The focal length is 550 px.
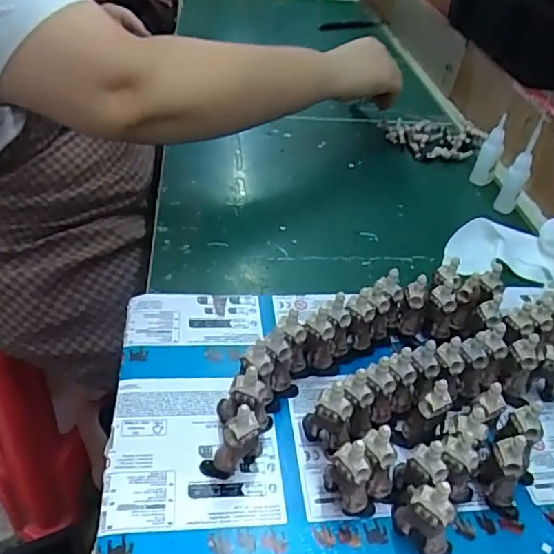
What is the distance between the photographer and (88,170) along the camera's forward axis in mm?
711

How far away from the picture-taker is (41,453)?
937 mm

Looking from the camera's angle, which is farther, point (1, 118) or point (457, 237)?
point (1, 118)

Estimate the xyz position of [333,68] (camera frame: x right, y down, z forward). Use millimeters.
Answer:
(61, -222, 585)

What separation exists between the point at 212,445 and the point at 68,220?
438mm

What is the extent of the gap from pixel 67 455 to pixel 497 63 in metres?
0.907

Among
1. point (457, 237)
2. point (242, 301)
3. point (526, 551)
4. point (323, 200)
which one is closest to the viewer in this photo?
point (526, 551)

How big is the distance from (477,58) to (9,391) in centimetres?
86.3

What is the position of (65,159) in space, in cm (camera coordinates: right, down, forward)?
(-26.8, -14.9, 69.3)

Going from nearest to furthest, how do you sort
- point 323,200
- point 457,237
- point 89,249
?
1. point 457,237
2. point 323,200
3. point 89,249

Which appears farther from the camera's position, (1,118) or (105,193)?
(105,193)

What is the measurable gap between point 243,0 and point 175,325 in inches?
36.94

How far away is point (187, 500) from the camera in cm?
32.8

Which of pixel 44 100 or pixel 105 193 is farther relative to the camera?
pixel 105 193

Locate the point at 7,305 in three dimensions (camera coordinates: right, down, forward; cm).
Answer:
(-32.2, 3.4, 65.6)

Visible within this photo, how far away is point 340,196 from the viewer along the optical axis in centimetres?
62.6

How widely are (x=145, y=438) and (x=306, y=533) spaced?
0.117 m

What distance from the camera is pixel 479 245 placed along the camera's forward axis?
550 mm

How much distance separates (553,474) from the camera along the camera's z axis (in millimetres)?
365

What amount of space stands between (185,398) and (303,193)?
31.7 centimetres

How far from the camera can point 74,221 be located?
0.695m

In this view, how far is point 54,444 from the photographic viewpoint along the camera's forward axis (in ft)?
3.103

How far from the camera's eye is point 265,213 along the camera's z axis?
1.924ft
